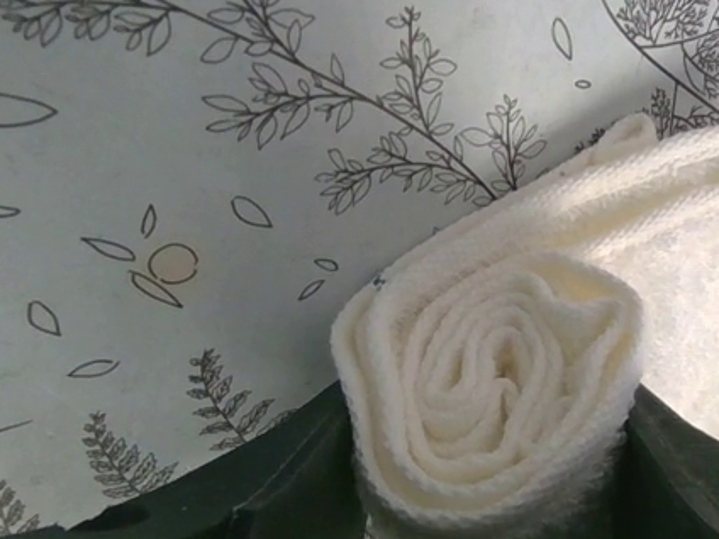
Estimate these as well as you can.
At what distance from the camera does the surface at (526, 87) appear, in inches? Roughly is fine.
approximately 5 inches
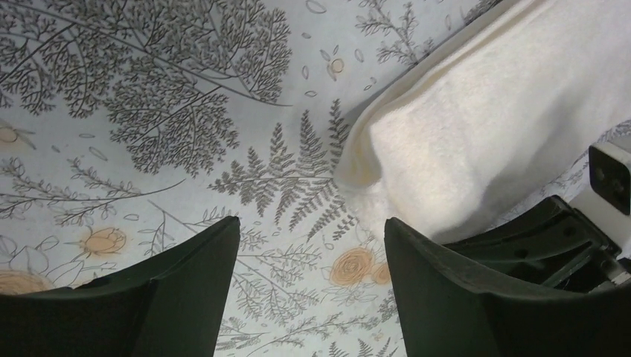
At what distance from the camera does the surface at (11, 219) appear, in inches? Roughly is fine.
approximately 6 inches
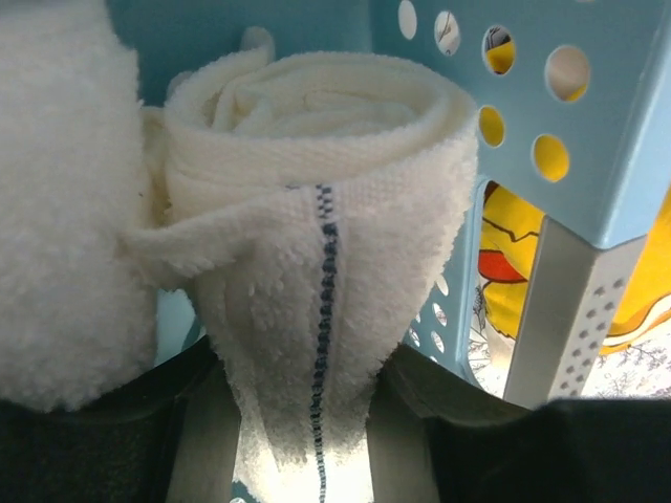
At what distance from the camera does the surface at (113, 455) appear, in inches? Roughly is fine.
approximately 2 inches
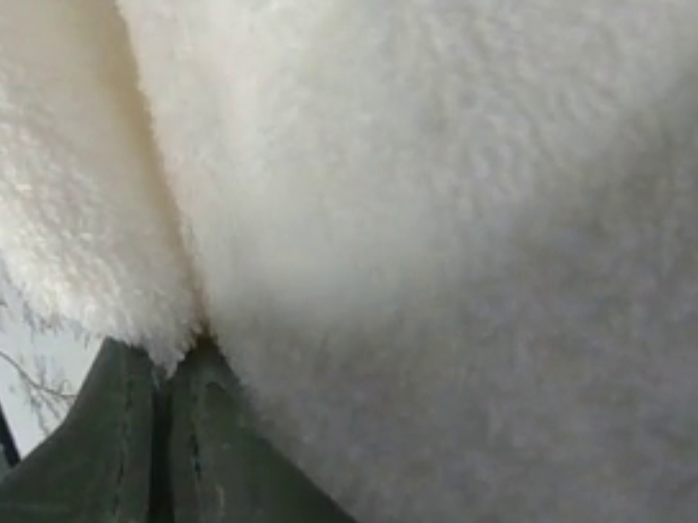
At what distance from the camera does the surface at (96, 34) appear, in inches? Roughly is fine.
approximately 5 inches
